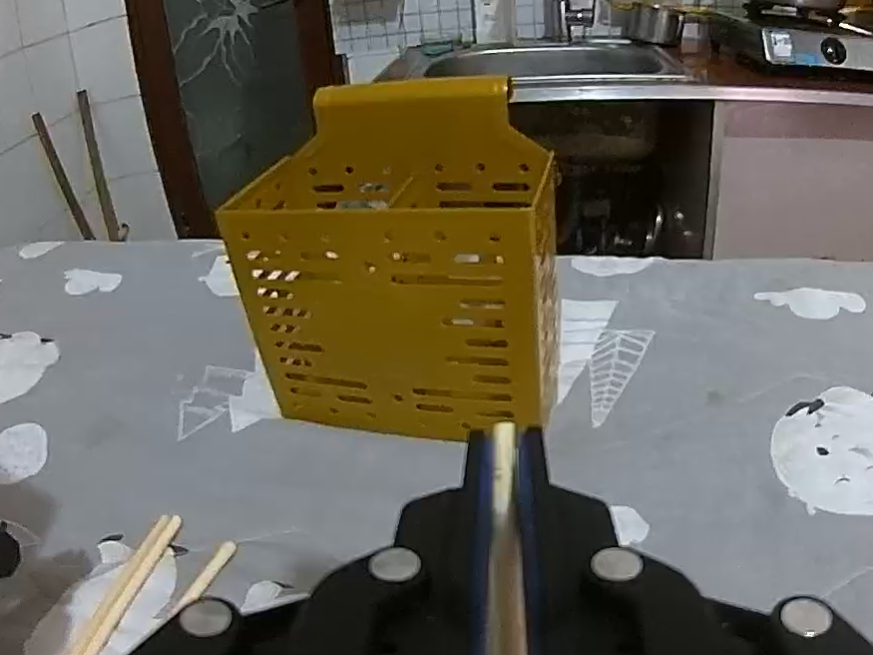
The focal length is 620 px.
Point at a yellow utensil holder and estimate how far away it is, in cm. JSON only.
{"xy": [390, 254], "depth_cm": 26.1}
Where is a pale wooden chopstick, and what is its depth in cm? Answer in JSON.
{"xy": [80, 654], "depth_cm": 18.7}
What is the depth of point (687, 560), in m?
0.234
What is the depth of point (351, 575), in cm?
7.5
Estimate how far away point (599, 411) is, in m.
0.320
